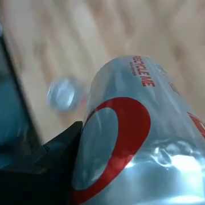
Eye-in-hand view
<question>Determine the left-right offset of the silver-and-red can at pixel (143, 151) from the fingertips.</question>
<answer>left 0.6 cm</answer>
